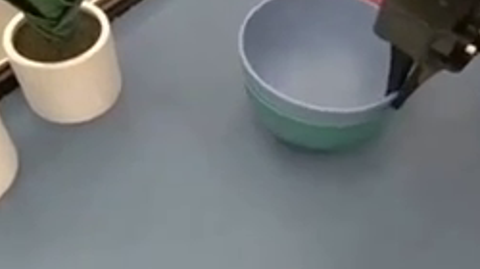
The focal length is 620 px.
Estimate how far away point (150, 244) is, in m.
0.52
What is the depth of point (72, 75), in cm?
55.3
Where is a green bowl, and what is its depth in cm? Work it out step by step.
Pixel: (310, 137)
Edges: (255, 114), (376, 136)
Span in pixels = sqrt((376 - 255)**2 + (136 - 114)**2) = 123 px
Actual span ~ 10.6 cm
Distance from the camera = focal length * actual span / span in pixels = 620 * 10.6 / 123 = 53.4 cm
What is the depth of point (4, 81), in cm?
61.1
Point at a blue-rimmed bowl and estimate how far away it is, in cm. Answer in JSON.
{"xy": [313, 54], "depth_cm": 59.0}
